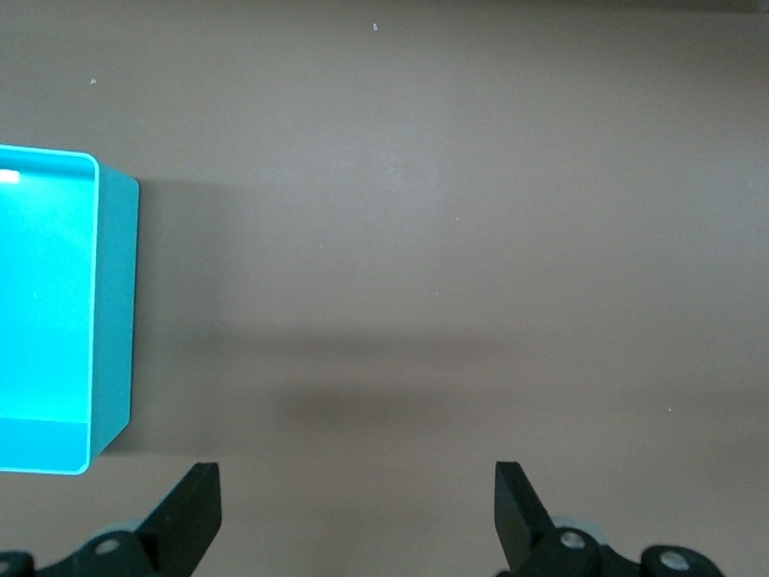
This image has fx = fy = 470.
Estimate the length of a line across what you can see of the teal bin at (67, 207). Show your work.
Real size ≈ 32.1 cm
Opposite edges: (69, 152), (69, 474)
Size in the image = 474 - 152 = 322 px
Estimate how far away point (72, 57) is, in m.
0.52
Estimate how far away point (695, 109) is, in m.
0.56
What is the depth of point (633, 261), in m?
0.58
